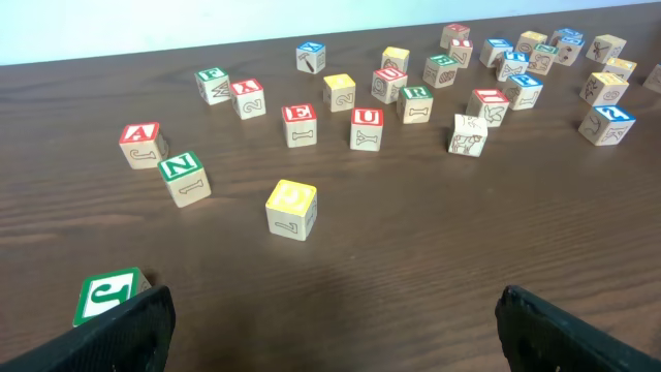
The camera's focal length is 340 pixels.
Operator: Depth-wise, the spot at pixel x=100, y=45 or the spot at pixel x=369, y=332: which comes first? Tell me briefly.
Robot: Closer: the spot at pixel x=369, y=332
Operator: Measure the spot at pixel x=523, y=225 to the spot at pixel x=266, y=26, straight line. Report lengths in cm. Tell me briefly.
Robot: It's about 47.2 cm.
Operator: In this picture, how far from the camera is the spot at pixel x=16, y=192 in cm? Tell me briefly.
Robot: I'd say 28.4 cm.
